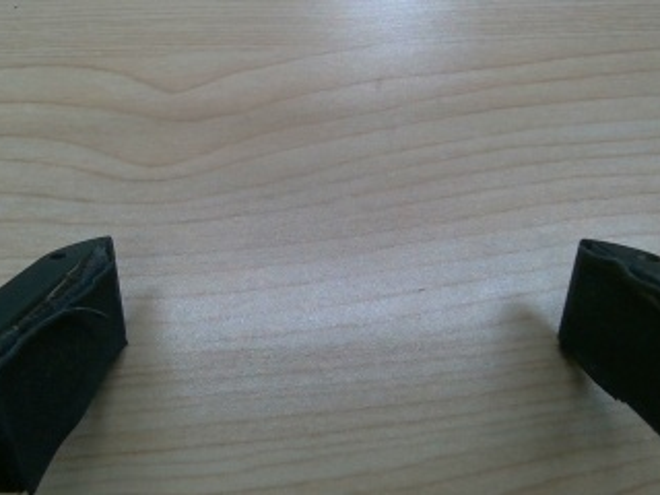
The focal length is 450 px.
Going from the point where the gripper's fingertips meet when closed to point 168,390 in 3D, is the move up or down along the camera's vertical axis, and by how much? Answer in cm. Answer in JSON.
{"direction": "down", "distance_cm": 3.1}

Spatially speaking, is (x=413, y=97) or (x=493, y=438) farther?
(x=413, y=97)

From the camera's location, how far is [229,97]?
0.517 ft

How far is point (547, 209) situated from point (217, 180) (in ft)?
0.346

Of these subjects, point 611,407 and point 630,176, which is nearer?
point 611,407

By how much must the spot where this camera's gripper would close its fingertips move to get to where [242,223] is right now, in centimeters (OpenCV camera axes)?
(-2.8, -1.5, 2.4)

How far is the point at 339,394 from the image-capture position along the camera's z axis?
119mm

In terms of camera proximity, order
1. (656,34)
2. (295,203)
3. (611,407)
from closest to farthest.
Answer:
(611,407) < (295,203) < (656,34)

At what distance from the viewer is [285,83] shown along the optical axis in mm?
161

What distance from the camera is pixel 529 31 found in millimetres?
179

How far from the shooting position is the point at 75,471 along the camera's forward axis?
10.3 centimetres

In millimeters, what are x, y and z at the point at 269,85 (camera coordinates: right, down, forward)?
(-22, -59, 161)

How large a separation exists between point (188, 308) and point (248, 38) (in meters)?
0.108

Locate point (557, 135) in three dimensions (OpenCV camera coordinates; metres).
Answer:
(0.078, -0.039, 0.159)

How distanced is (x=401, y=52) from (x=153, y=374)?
0.141 m

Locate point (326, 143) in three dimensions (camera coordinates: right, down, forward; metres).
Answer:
(-0.001, -0.035, 0.152)

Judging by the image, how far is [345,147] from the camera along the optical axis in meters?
0.151

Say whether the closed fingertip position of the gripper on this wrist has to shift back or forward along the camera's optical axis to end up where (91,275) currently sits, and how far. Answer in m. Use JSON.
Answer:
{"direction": "back", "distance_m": 0.034}

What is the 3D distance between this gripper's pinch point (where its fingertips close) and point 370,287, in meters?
0.021

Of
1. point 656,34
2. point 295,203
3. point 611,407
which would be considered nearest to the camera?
point 611,407

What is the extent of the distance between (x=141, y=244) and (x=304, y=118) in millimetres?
69

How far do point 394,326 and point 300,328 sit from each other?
27 millimetres

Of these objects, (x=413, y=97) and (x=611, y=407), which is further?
(x=413, y=97)

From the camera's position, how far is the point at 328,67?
0.166 m

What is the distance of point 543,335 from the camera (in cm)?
13.0

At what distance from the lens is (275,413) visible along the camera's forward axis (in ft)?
0.382

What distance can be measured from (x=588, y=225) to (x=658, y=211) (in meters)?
0.024
